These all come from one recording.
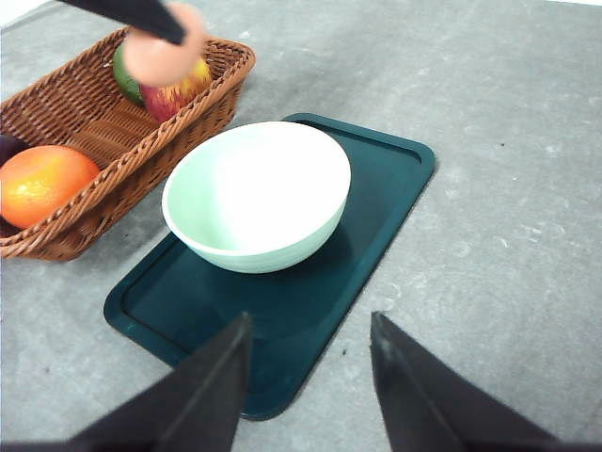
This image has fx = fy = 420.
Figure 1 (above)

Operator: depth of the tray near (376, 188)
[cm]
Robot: 36.3 centimetres.
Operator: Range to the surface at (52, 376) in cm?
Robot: 29.4 centimetres.
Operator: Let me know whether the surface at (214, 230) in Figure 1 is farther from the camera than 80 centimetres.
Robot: No.
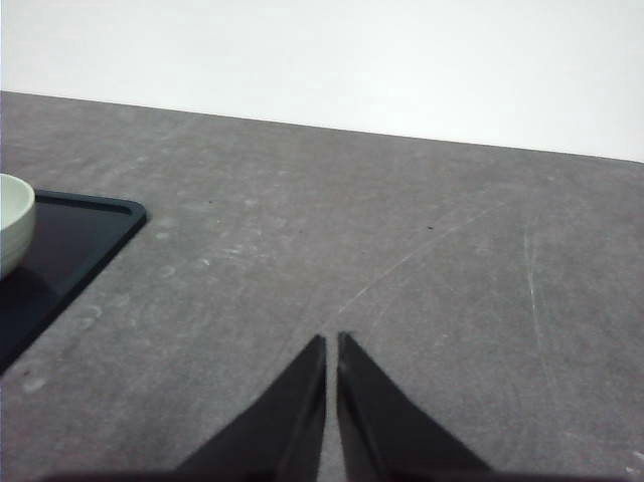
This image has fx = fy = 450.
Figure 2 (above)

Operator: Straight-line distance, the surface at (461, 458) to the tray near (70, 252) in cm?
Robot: 37.4 centimetres.
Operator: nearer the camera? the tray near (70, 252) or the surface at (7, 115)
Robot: The tray near (70, 252).
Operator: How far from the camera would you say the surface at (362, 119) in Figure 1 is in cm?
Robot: 43.2 centimetres.
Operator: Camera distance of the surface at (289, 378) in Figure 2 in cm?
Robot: 9.7 centimetres.
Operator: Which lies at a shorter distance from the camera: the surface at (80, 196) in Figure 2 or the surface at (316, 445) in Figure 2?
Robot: The surface at (316, 445) in Figure 2.
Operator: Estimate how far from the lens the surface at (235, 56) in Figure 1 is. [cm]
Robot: 43.2 centimetres.
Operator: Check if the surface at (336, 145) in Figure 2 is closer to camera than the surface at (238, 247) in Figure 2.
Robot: No.
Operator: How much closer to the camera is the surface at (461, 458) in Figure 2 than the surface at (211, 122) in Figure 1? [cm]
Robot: 35.0 centimetres.
